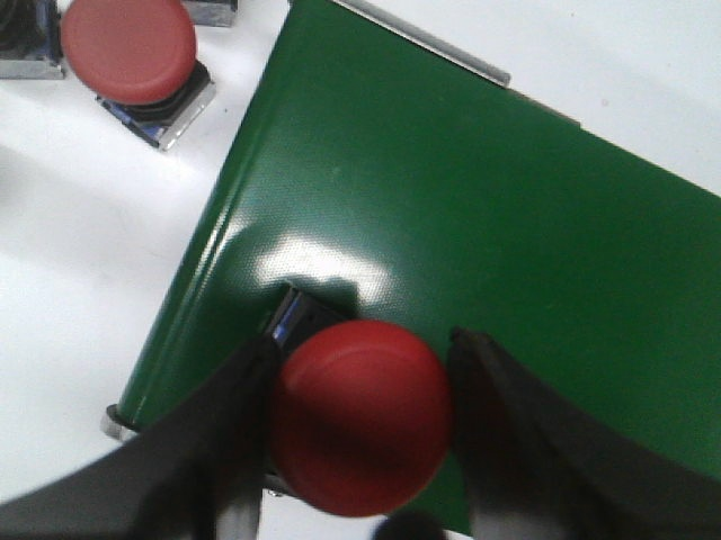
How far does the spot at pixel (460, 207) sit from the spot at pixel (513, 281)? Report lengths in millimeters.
About 33 millimeters, straight-line.
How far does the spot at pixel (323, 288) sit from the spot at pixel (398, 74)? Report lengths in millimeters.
About 77 millimeters, straight-line.
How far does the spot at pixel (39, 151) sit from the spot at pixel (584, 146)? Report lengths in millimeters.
About 214 millimeters, straight-line.
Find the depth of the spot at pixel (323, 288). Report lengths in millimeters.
The camera is 182 millimeters from the spot at pixel (323, 288).
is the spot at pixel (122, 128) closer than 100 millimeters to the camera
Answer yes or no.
No.
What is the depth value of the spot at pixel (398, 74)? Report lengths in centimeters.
The camera is 18.8 centimeters from the spot at pixel (398, 74).
